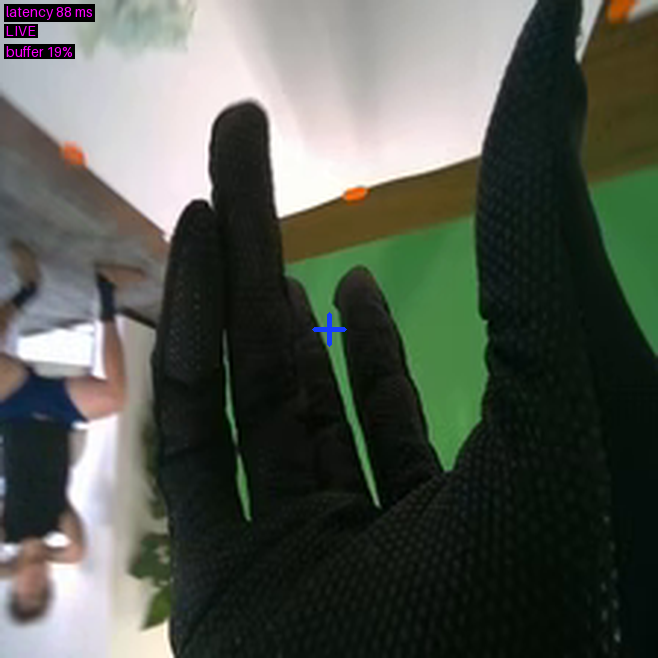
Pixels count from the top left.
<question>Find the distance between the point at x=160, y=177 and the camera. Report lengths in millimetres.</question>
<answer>About 229 mm from the camera.</answer>
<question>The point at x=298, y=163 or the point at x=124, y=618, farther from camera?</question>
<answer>Farther: the point at x=124, y=618</answer>
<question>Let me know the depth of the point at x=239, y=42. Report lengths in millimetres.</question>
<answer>It's 161 mm away.</answer>
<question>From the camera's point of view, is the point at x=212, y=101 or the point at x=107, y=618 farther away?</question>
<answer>The point at x=107, y=618 lies farther out.</answer>
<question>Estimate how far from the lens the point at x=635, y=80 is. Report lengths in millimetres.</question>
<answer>That's 197 mm.</answer>
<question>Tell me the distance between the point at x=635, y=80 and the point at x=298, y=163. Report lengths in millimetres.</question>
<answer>About 208 mm apart.</answer>
